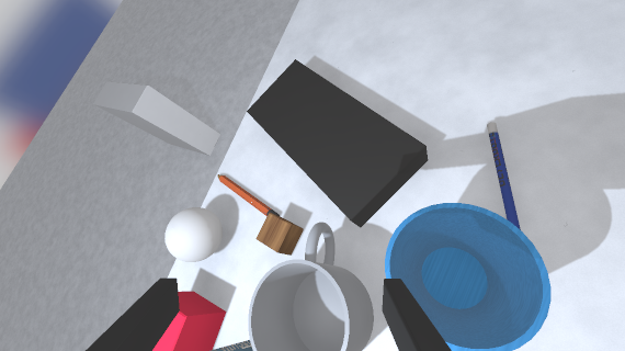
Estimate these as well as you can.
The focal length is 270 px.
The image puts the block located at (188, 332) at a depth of 268 mm.
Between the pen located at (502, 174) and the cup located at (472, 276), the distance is 93 mm.
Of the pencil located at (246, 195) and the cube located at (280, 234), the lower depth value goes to the cube.
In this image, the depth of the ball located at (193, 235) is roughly 301 mm.
